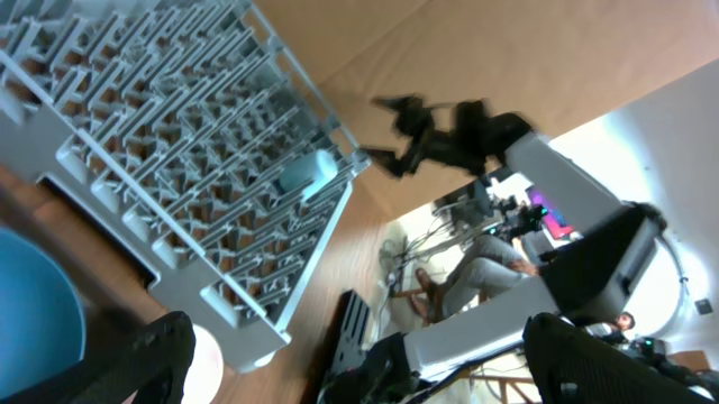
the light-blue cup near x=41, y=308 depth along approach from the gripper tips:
16.3 cm
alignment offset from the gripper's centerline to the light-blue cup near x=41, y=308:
27.2 cm to the left, 14.3 cm down
